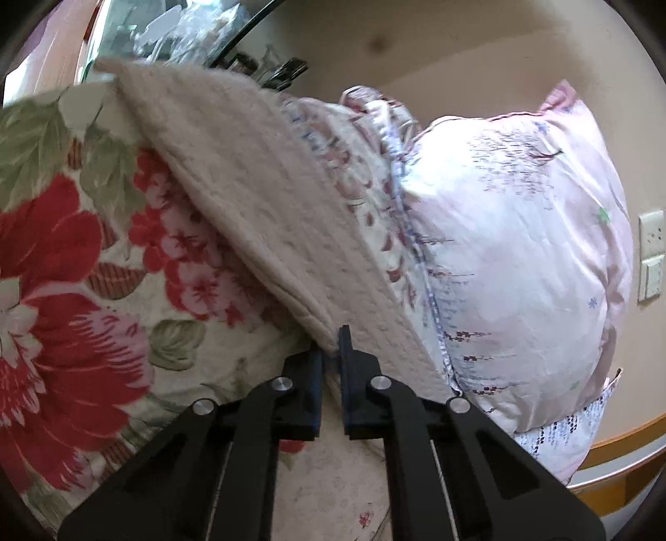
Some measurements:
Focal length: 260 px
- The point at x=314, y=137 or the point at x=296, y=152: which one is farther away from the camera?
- the point at x=314, y=137
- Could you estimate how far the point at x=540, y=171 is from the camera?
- 19 centimetres
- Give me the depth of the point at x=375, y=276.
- 17 centimetres
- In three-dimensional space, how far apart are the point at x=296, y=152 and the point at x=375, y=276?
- 10 centimetres
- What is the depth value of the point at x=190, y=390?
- 7 centimetres
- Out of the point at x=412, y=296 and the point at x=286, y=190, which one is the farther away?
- the point at x=412, y=296
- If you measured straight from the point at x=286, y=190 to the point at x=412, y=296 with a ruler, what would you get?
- 18 centimetres
